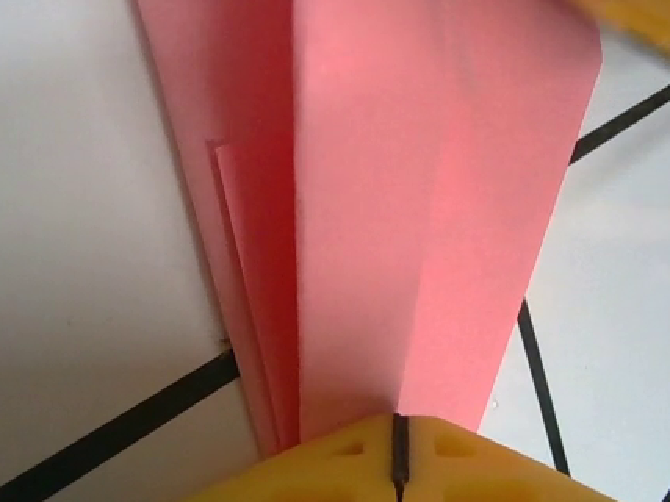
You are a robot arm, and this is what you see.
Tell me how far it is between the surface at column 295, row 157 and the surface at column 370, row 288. 23 mm
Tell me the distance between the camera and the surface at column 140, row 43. 74 mm
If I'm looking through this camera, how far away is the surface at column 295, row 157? 87 mm
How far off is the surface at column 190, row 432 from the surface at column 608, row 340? 100 mm
